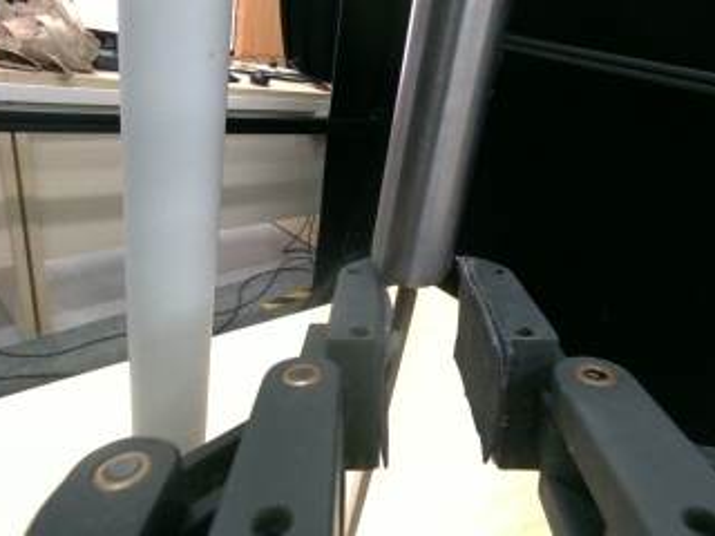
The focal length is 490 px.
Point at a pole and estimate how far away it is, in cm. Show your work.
Location: (173, 202)
Edge pixels: (126, 225), (217, 225)
Apparent size = 217 - 126 = 91 px
Physical size ≈ 1.8 cm
Depth = focal length · physical size / apparent size = 490 · 1.8 / 91 = 9.7 cm
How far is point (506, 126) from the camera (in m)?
1.308
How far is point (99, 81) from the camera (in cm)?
117.0
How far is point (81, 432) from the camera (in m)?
0.378
